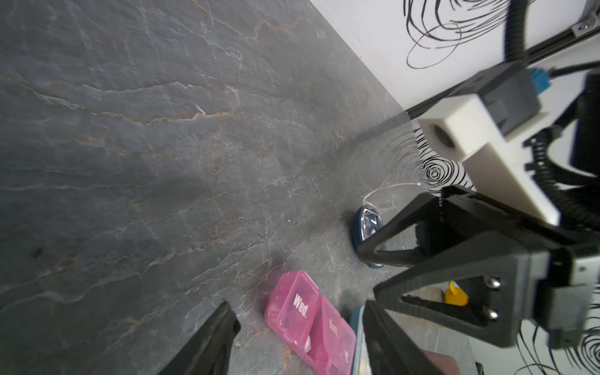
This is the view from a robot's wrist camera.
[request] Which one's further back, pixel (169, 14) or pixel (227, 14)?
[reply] Pixel (227, 14) is the more distant one.
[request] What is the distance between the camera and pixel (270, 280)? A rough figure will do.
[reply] Close to 16 cm.
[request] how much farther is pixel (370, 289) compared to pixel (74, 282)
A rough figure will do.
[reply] Pixel (370, 289) is farther by 17 cm.
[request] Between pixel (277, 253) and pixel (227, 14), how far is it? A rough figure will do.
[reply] The distance is about 21 cm.
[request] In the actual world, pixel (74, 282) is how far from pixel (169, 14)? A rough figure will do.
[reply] 17 cm
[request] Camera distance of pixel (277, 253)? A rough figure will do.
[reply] That's 17 cm.
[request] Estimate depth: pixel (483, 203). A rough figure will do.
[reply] Its depth is about 15 cm.
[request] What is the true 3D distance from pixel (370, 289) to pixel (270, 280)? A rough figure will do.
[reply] I'd say 16 cm.
